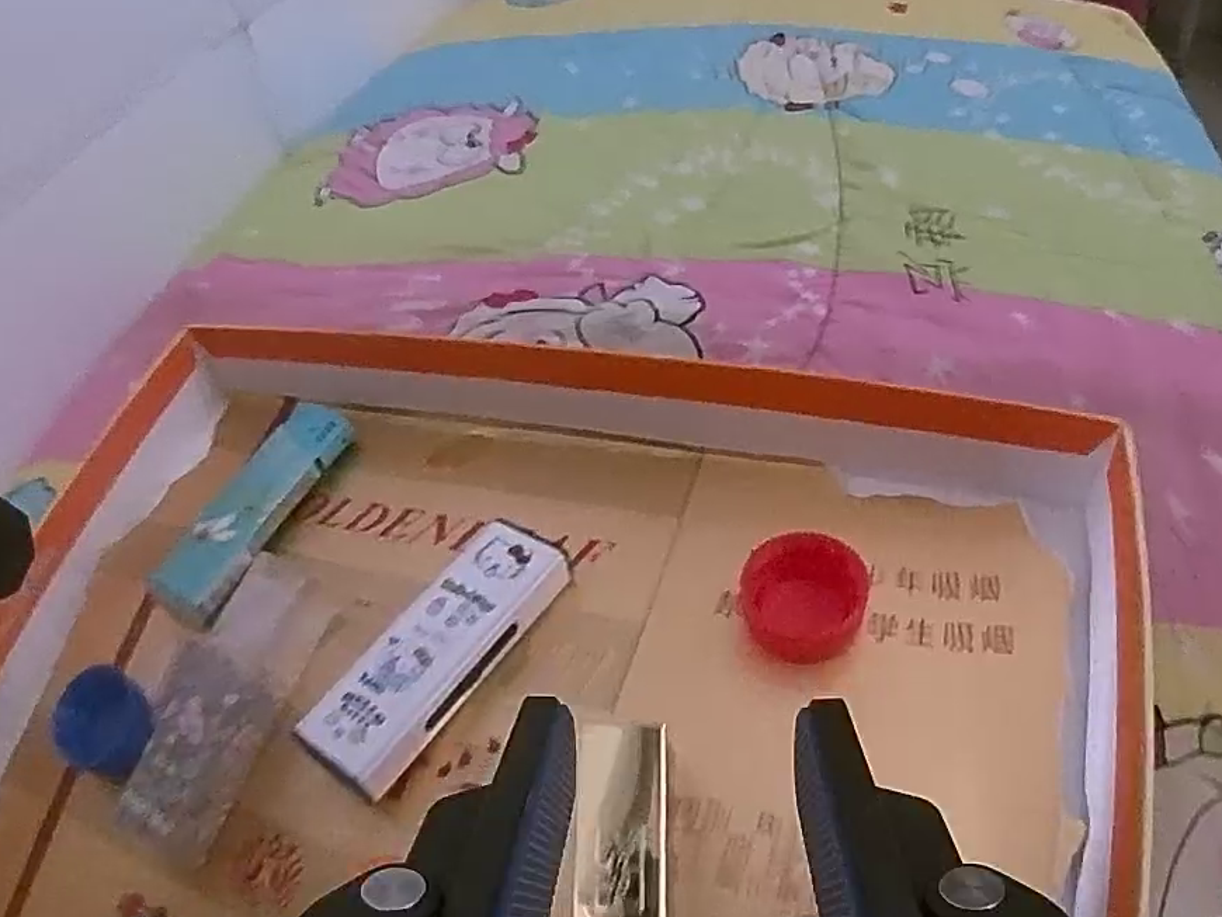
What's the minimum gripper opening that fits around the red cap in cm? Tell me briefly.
3.0 cm wide.
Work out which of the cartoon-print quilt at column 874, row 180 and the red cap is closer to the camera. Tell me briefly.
Going with the red cap.
